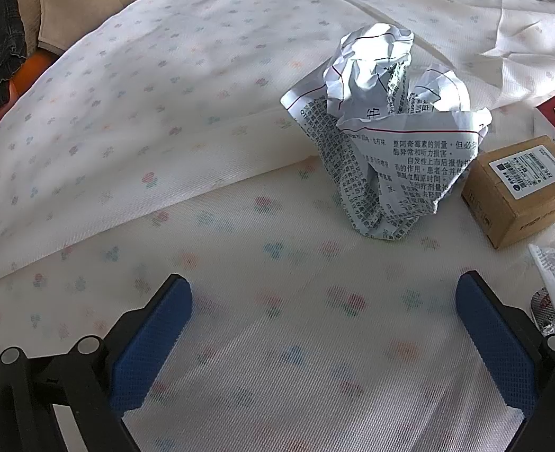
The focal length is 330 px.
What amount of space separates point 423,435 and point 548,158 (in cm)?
11.7

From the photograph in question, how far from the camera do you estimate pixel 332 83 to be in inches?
3.82

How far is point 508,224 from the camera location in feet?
0.317

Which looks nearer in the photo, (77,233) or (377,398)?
(377,398)

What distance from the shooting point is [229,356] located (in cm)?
10.9

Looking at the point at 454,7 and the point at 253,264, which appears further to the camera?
the point at 454,7

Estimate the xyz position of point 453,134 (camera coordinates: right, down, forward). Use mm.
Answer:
(48, -24, 77)

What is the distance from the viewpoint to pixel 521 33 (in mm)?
179

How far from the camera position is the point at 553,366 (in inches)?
2.08

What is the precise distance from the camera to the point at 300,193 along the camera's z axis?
0.453 feet

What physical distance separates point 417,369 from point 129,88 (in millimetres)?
230

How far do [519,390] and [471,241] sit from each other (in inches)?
2.79

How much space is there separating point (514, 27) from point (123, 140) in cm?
30.9

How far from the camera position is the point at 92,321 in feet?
0.395

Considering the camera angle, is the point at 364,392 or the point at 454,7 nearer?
the point at 364,392

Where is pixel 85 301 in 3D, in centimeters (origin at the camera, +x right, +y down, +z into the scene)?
(-8.6, 3.6, 12.5)

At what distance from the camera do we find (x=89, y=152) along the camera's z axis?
16.8 centimetres

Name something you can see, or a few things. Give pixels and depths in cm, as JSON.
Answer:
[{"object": "crumpled leaflet", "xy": [386, 132], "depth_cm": 8.9}, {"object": "white tablecloth", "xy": [195, 100], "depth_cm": 17.6}, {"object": "brown box", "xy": [524, 191], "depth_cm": 9.4}]
